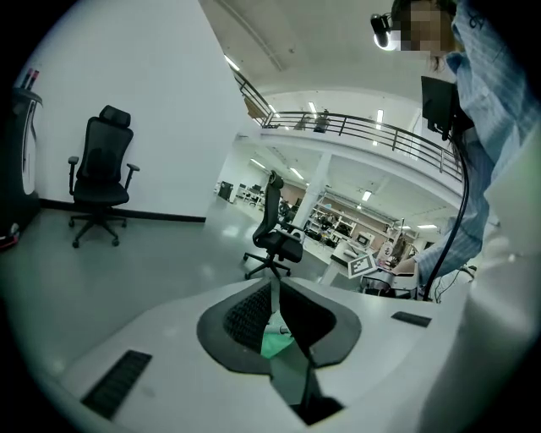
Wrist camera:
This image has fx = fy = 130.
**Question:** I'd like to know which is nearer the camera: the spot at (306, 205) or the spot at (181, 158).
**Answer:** The spot at (181, 158)

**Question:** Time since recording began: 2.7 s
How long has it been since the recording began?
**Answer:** 2.7 seconds

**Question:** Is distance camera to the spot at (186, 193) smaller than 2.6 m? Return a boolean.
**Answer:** True

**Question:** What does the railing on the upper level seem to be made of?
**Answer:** Dark metal

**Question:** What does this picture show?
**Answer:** A fisheye view over a pale tabletop with a dark gripper in front, looking into a bright office with black swivel chairs, a railed upper level and a person in a blue striped top at the right.

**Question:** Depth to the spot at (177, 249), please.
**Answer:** 1.14 m

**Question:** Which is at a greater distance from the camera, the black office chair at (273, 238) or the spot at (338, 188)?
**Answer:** The spot at (338, 188)

